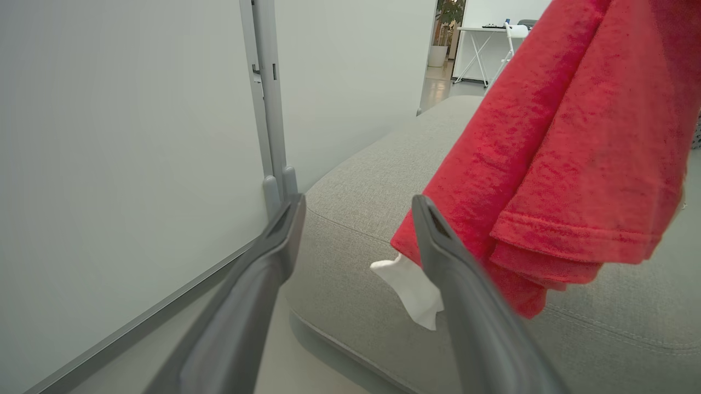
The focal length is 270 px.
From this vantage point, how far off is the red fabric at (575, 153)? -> 0.137 m
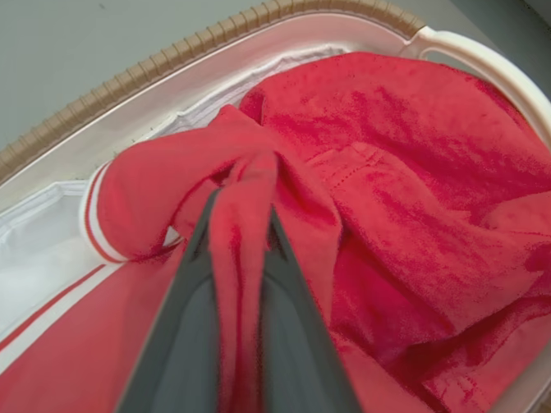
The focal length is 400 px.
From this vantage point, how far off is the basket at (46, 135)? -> 0.177 m
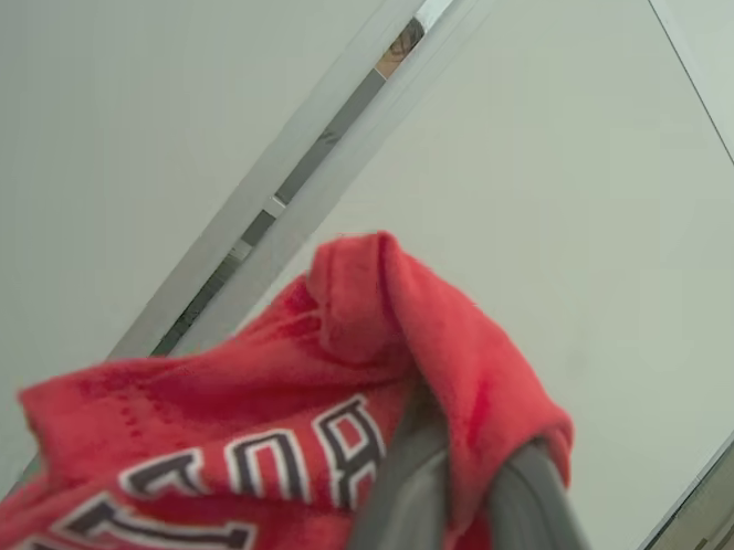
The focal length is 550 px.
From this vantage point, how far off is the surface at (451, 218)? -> 0.638 m
